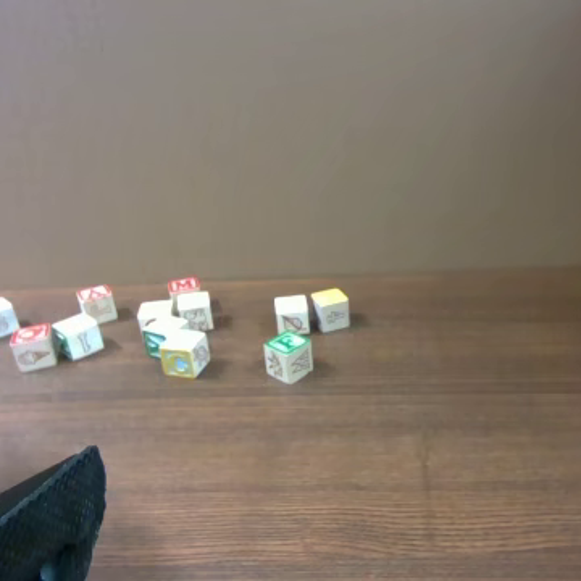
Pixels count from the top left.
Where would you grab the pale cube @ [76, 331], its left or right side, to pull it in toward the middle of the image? right
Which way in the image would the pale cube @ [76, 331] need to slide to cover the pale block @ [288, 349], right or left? right
